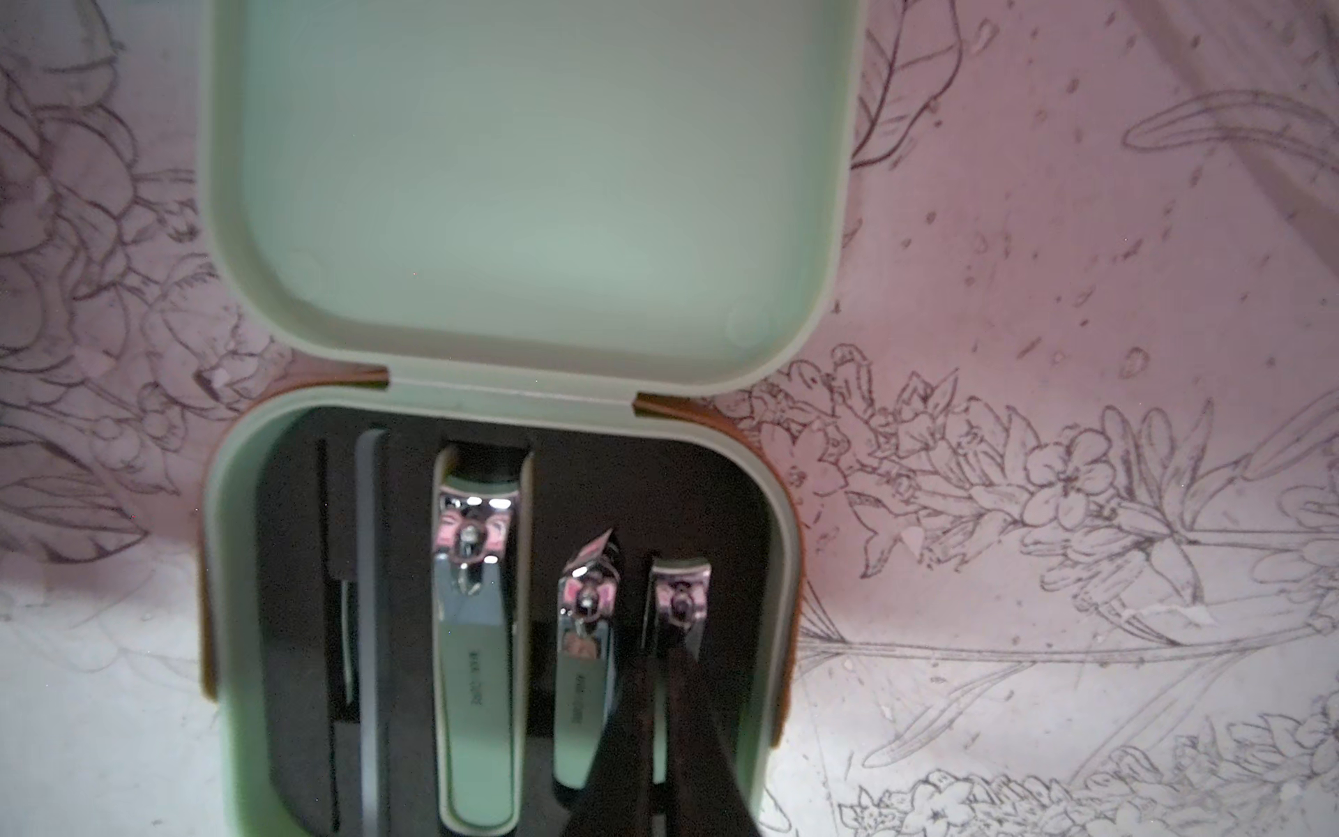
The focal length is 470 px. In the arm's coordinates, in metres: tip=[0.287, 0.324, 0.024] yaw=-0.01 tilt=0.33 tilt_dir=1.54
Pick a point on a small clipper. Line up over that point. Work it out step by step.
Small clipper: at (588, 585)
Going straight down, the gripper lands at: (662, 676)
Offset right in the picture ≈ -0.015 m
Offset up in the picture ≈ 0.017 m
Picture right, in the arm's axes = (cos(yaw), sin(yaw)) = (cos(-0.01), sin(-0.01)) = (1.000, -0.010)
Picture up, in the arm's axes = (-sin(yaw), cos(yaw)) = (0.010, 1.000)
Move = offset right × picture right + offset up × picture up = -0.015 × (1.000, -0.010) + 0.017 × (0.010, 1.000) = (-0.015, 0.017) m
Target = tip + move = (0.287, 0.324) + (-0.015, 0.017) = (0.272, 0.341) m
Distance to move = √((-0.015)² + 0.017²) = 0.023 m
Lined up already (within 0.02 m)? 0.023 ≥ 0.02, so no
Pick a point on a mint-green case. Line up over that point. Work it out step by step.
Mint-green case: at (523, 199)
Going straight down, the gripper lands at: (662, 676)
Offset right in the picture ≈ -0.028 m
Offset up in the picture ≈ 0.088 m
Picture right, in the arm's axes = (cos(yaw), sin(yaw)) = (cos(-0.01), sin(-0.01)) = (1.000, -0.010)
Picture up, in the arm's axes = (-sin(yaw), cos(yaw)) = (0.010, 1.000)
Move = offset right × picture right + offset up × picture up = -0.028 × (1.000, -0.010) + 0.088 × (0.010, 1.000) = (-0.027, 0.088) m
Target = tip + move = (0.287, 0.324) + (-0.027, 0.088) = (0.260, 0.412) m
Distance to move = √((-0.027)² + 0.088²) = 0.092 m
Lined up already (within 0.02 m)? 0.092 ≥ 0.02, so no
